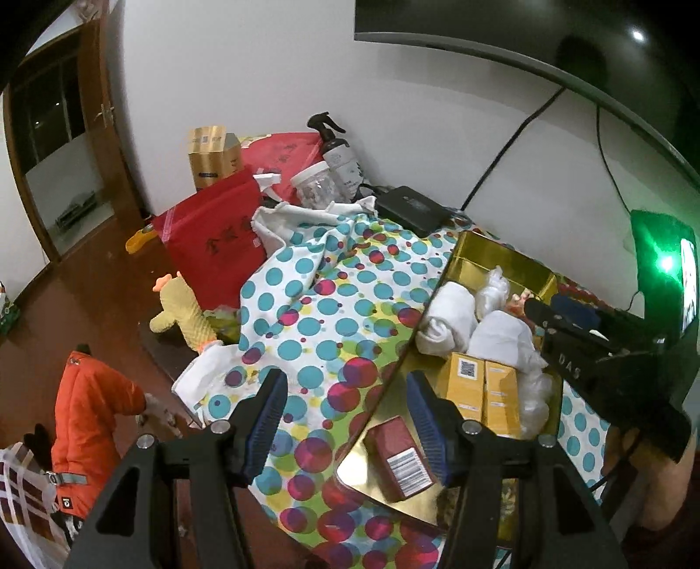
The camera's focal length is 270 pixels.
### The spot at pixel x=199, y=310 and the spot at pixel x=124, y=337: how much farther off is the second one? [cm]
My estimate is 52.5 centimetres.

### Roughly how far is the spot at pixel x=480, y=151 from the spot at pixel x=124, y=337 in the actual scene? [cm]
Around 143.8 centimetres, point to point.

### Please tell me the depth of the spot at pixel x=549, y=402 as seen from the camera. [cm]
Around 18.0 centimetres.

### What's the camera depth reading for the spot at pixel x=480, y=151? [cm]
The depth is 34.7 centimetres.

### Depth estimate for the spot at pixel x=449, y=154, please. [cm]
The camera is 38.3 centimetres from the spot at pixel x=449, y=154.

